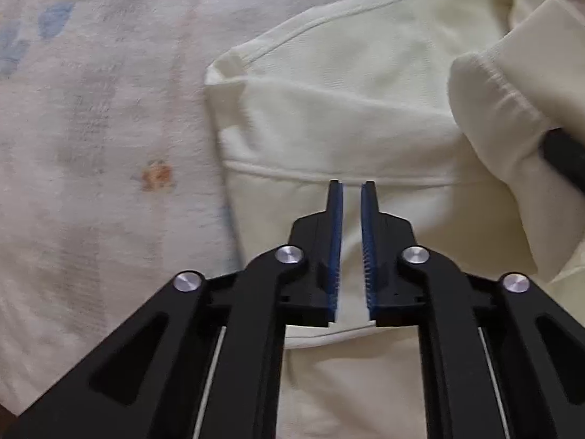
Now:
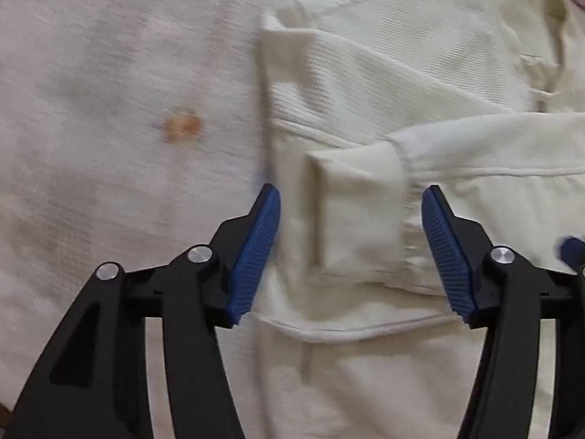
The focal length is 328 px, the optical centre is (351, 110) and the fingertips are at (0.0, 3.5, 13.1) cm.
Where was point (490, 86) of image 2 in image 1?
[431, 92]
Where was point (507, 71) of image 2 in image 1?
[448, 73]
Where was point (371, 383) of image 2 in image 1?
[349, 384]
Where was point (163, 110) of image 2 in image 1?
[139, 164]
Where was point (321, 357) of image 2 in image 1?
[299, 361]
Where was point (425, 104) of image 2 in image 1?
[360, 124]
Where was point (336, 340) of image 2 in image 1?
[306, 345]
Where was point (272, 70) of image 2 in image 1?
[219, 118]
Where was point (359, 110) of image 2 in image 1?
[295, 142]
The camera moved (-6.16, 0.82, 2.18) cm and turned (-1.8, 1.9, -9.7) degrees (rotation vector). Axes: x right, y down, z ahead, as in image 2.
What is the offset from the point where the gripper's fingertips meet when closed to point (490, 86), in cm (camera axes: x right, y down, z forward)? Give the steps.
Match in image 1: (431, 92)
Lens distortion: too large to triangulate
Estimated depth ≈ 27.9 cm
Right of the camera ≈ 12.7 cm
Down from the camera ≈ -2.2 cm
From the fingertips = (right, down, depth) − fingertips = (12.7, -2.2, 27.9) − (0.0, 3.5, 13.1) = (12.7, -5.7, 14.8) cm
If I closed now, would that point be between the fingertips? no
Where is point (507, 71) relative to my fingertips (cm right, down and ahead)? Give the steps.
Match in image 1: (448, 73)
Lens distortion: too large to triangulate
Estimated depth ≈ 29.3 cm
Right of the camera ≈ 15.2 cm
Down from the camera ≈ -3.8 cm
From the fingertips = (right, down, depth) − fingertips = (15.2, -3.8, 29.3) − (0.0, 3.5, 13.1) = (15.2, -7.3, 16.2) cm
If I closed now, would that point be between the fingertips? no
